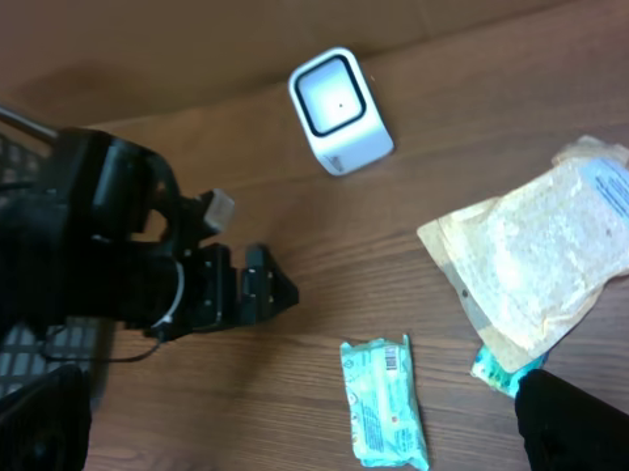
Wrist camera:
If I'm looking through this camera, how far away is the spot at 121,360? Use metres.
~0.620 metres.
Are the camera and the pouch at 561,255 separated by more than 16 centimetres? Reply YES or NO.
YES.
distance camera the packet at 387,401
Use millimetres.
~431 millimetres.
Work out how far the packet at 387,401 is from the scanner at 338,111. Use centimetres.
~32.1 centimetres.
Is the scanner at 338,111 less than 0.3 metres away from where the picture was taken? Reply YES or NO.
NO.
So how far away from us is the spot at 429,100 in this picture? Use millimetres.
~523 millimetres.
